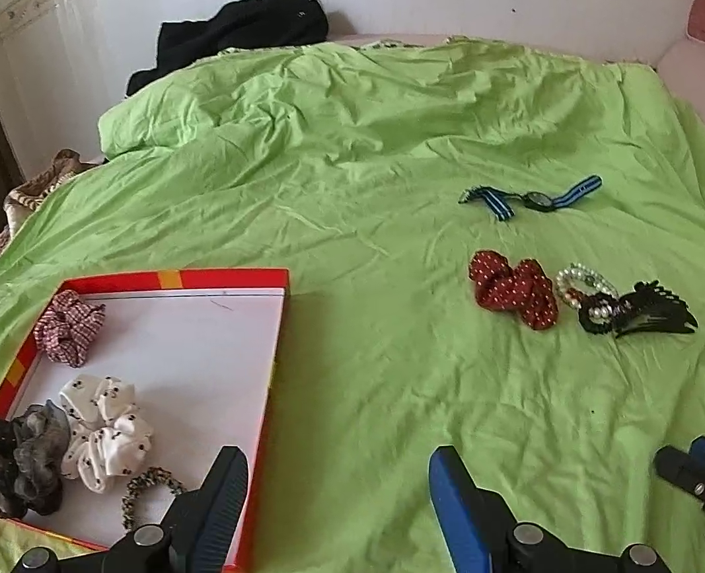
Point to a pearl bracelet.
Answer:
(585,285)

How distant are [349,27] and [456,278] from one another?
27.30 inches

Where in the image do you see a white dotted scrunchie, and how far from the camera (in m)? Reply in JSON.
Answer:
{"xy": [109, 431], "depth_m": 0.226}

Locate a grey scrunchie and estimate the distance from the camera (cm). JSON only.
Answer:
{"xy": [13, 467], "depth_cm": 18.8}

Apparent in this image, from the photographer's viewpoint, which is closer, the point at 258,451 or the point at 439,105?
the point at 258,451

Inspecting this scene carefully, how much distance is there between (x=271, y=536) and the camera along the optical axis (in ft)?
0.695

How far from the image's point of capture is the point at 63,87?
82.9 cm

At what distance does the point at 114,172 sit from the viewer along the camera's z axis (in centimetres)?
58.1

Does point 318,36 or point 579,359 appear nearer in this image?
point 579,359

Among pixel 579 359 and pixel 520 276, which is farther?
pixel 520 276

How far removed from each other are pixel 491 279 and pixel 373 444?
0.184m

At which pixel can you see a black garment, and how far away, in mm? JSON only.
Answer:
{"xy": [238, 34], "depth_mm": 644}

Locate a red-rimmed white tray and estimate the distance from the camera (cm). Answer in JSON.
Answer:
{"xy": [224, 371], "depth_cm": 31.2}

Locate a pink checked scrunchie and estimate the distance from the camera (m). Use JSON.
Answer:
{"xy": [67, 328], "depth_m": 0.313}

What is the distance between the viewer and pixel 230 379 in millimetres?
306

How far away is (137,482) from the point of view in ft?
0.730

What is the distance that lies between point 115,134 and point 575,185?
0.785m

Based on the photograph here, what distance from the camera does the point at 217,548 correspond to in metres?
0.074

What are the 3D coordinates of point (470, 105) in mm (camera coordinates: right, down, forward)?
(178, -281, 560)

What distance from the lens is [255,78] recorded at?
0.621 meters

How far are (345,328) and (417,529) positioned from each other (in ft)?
0.601

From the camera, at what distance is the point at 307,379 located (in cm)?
31.2

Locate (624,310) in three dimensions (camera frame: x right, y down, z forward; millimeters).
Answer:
(263, 13, 330)
